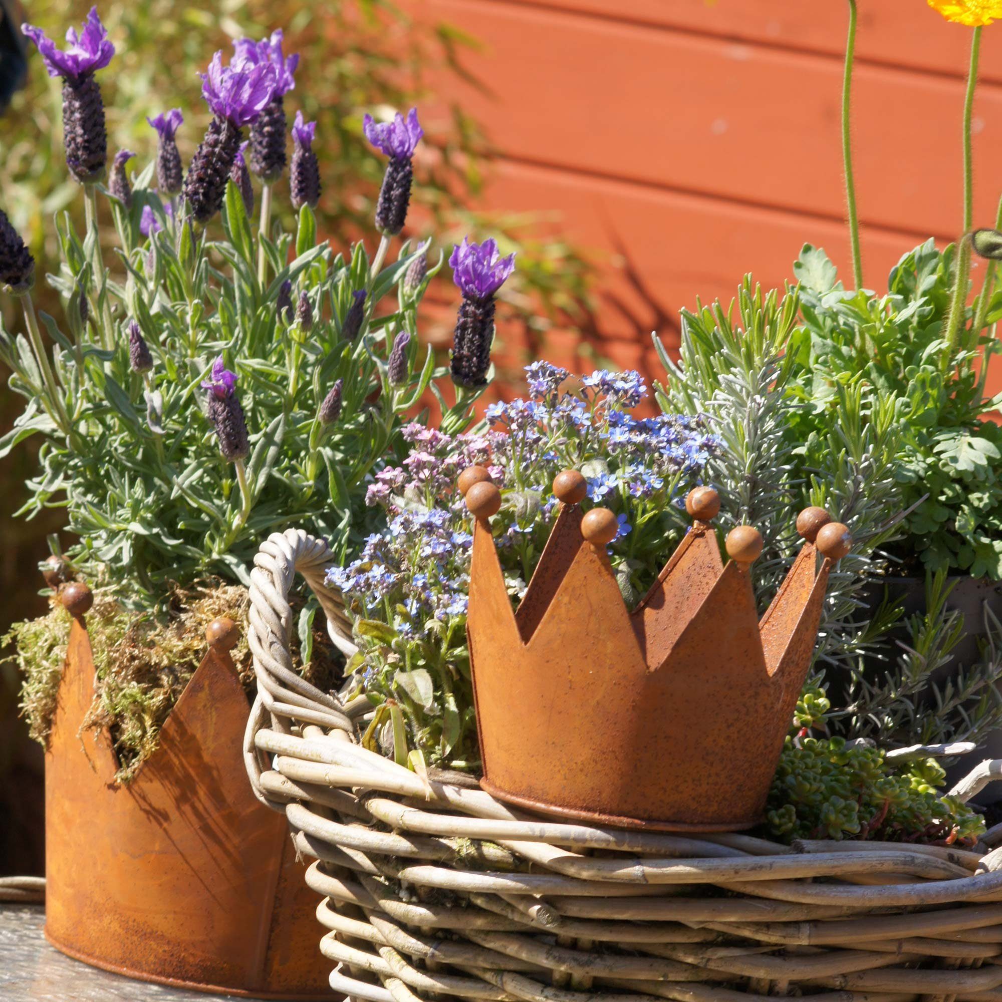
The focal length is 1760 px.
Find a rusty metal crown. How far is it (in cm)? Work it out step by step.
Pixel: (639, 668)
Edges: (474, 674), (807, 659)
Size in pixels = sqrt((807 - 474)^2 + (674 - 659)^2) = 333 px
Physical size ≈ 11.0 cm
Distance from the camera = focal length * physical size / size in pixels = 1760 * 11.0 / 333 = 58.1 cm
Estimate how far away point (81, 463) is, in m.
0.777
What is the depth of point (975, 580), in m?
0.713
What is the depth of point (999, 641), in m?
0.716
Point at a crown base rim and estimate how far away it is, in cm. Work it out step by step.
Pixel: (612, 817)
Edges: (480, 787), (758, 823)
Size in pixels = sqrt((758 - 480)^2 + (823 - 787)^2) = 280 px
Physical size ≈ 9.2 cm
Distance from the camera = focal length * physical size / size in pixels = 1760 * 9.2 / 280 = 57.8 cm
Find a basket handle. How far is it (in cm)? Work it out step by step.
Pixel: (275, 645)
Edges: (277, 809), (295, 529)
Size in pixels = sqrt((295 - 277)^2 + (809 - 529)^2) = 281 px
Physical size ≈ 10.4 cm
Distance from the camera = focal length * physical size / size in pixels = 1760 * 10.4 / 281 = 65.1 cm
